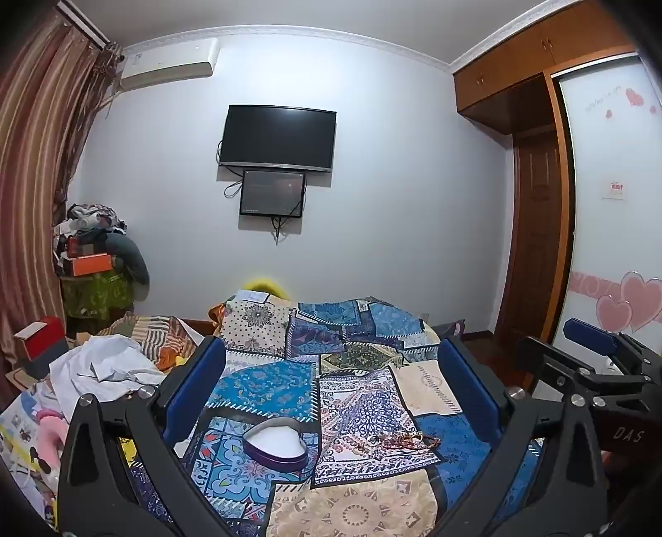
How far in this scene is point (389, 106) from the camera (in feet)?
5.356

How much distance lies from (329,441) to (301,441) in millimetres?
51

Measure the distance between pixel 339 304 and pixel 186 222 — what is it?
1.184 metres

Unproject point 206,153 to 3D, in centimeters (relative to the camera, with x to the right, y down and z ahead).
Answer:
(-85.2, -76.8, 146.2)

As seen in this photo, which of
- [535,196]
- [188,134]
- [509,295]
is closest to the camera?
[188,134]

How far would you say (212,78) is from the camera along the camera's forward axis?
4.438 feet

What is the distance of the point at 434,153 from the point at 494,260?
3.718 ft

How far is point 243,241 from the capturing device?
5.286ft

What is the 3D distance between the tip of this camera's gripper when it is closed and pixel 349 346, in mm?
642

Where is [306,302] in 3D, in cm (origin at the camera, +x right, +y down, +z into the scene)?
(-17.7, 25.3, 176.4)

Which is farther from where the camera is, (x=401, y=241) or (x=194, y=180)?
(x=401, y=241)

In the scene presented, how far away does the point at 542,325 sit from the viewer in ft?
4.796

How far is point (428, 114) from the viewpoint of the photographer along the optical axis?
5.561 feet

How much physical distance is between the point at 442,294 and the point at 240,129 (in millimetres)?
1978

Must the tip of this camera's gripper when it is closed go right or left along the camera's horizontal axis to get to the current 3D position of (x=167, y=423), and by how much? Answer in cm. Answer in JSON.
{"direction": "left", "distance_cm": 5.4}

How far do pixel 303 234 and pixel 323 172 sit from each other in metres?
0.433

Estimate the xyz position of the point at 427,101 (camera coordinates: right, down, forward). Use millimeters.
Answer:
(791, -1365, 1675)

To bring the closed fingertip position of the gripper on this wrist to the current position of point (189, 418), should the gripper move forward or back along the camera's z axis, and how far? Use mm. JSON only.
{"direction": "back", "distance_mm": 58}

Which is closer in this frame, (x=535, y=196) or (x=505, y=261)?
(x=535, y=196)

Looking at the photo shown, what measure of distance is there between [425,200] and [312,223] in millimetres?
874

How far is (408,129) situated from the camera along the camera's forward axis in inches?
66.44

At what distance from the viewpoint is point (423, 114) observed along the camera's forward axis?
168.8 centimetres

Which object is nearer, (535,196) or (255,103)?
(255,103)

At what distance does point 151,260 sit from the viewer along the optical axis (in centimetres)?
148.9

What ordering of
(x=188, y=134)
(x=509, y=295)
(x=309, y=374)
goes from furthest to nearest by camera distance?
(x=509, y=295) → (x=188, y=134) → (x=309, y=374)

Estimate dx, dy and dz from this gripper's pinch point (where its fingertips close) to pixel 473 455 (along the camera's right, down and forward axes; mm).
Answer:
(196, 226, 106)

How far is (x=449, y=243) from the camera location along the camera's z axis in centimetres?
189.8
